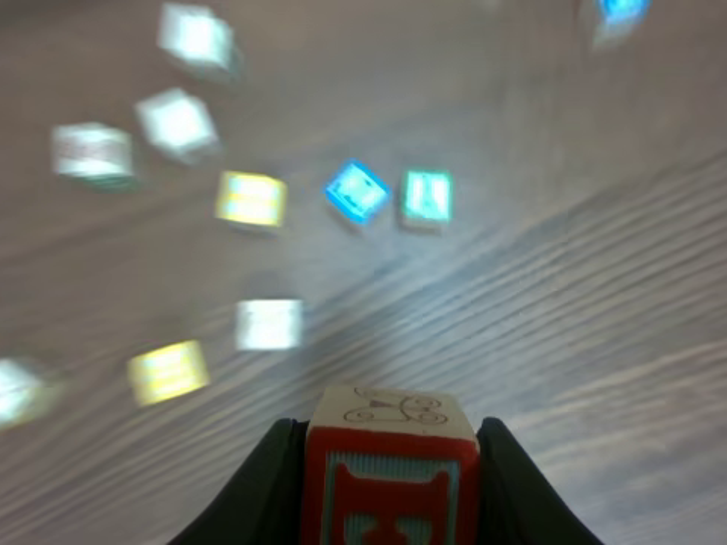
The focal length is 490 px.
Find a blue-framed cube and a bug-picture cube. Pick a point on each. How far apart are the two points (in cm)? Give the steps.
Blue-framed cube: pixel (359, 194), depth ~ 32.5 cm
Bug-picture cube: pixel (393, 470), depth ~ 7.9 cm
Gap across the image ~ 8.4 cm
Depth gap = 32.5 - 7.9 = 24.6 cm
Straight-line distance = sqrt(gap across the image**2 + depth gap**2) = sqrt(8.4**2 + 24.6**2) = 26.0 cm
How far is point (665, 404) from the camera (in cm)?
33.4
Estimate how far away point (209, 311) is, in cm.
33.9
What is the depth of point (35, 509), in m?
0.32
